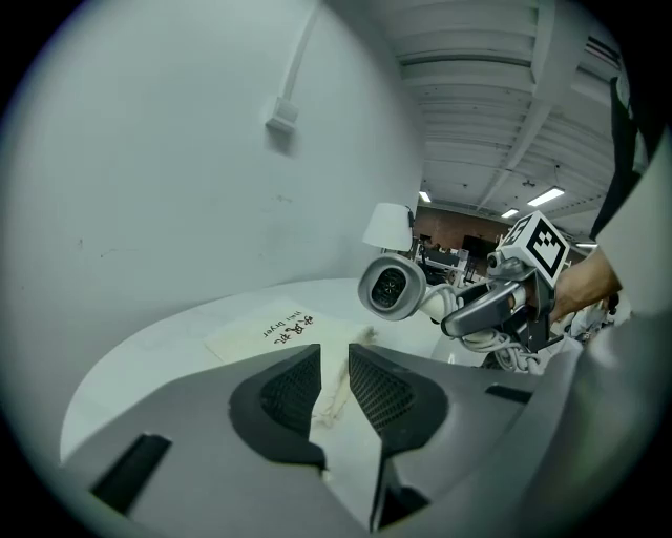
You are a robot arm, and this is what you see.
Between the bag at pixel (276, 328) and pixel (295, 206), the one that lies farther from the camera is pixel (295, 206).
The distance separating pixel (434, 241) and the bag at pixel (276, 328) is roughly 543.7 centimetres.
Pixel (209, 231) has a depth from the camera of 34.5 centimetres.
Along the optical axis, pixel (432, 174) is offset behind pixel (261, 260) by 268.4 centimetres.
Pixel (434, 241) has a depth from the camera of 453.9 centimetres.
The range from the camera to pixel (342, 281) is 72.2 centimetres.
